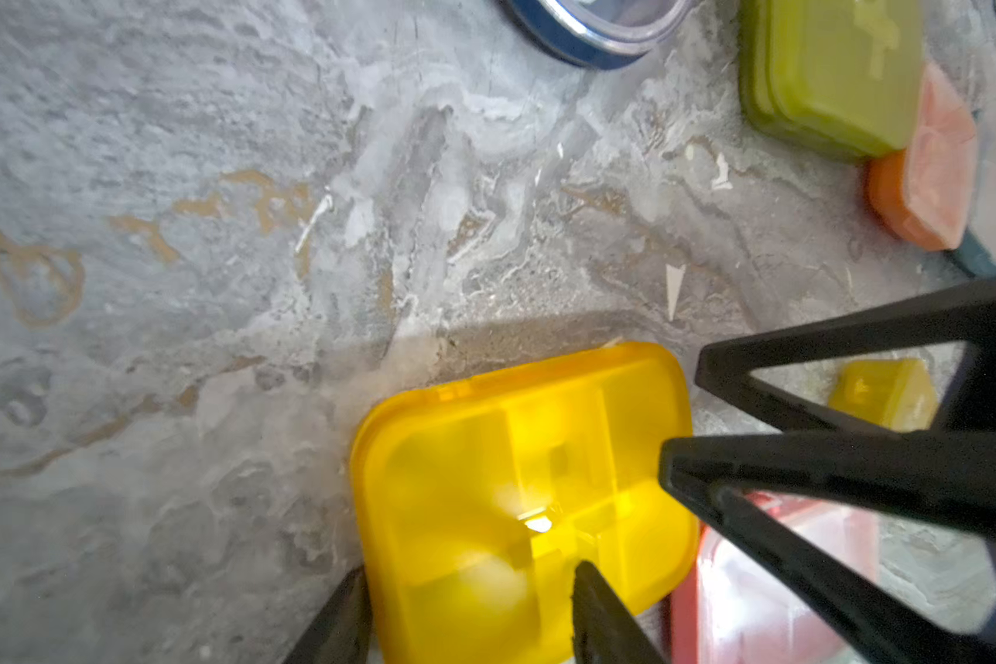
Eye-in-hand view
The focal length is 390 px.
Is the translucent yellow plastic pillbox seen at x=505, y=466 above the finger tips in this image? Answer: yes
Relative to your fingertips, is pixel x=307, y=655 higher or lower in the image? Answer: lower
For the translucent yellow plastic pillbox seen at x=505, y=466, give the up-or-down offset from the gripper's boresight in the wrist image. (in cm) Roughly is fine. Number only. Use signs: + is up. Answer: 3
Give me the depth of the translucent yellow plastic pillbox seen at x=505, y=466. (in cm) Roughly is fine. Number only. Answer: 9
